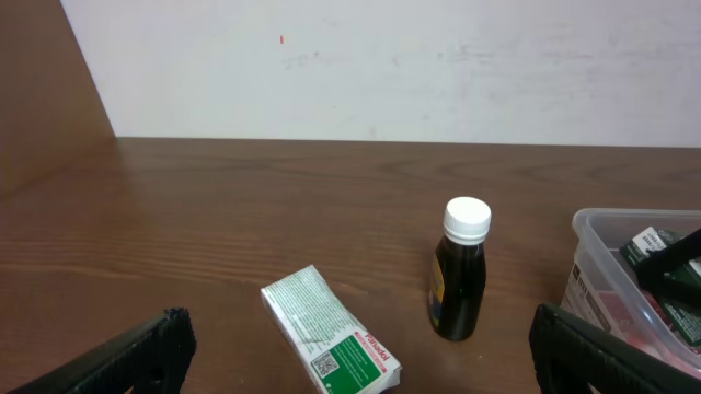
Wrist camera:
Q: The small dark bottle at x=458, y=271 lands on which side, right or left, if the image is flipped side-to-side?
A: left
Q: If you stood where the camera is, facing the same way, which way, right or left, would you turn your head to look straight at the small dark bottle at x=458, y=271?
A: right
